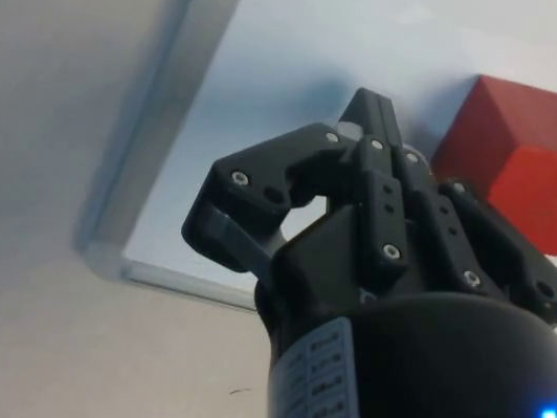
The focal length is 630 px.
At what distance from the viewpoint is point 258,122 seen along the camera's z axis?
27.6 cm

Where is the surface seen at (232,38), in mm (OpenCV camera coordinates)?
(-18, -67, 250)

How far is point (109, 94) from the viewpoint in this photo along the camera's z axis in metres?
0.268

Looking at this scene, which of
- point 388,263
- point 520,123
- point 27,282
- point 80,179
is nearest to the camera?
point 388,263

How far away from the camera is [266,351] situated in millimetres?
395

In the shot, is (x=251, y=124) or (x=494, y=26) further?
(x=251, y=124)

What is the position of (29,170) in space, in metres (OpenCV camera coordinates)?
(-0.113, -0.018, 0.292)

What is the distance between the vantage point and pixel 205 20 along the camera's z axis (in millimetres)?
247

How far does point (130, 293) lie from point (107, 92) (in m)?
0.128

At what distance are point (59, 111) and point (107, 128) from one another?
20 mm

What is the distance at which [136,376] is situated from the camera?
1.327ft

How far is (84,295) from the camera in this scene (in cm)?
35.1

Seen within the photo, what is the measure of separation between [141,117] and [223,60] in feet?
0.149

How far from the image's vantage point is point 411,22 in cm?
24.8

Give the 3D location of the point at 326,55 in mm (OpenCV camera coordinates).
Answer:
(19, -62, 256)

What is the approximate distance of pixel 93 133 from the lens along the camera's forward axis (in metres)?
0.281

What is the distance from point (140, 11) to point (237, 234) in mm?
124

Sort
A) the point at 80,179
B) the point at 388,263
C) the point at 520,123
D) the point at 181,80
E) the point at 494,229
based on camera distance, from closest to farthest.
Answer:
the point at 388,263 < the point at 494,229 < the point at 520,123 < the point at 181,80 < the point at 80,179

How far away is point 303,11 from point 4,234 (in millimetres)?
184

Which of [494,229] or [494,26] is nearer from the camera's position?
[494,229]

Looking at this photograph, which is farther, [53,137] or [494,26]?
[53,137]

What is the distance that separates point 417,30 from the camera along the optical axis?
0.822ft

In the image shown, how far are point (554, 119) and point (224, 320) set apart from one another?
0.691ft
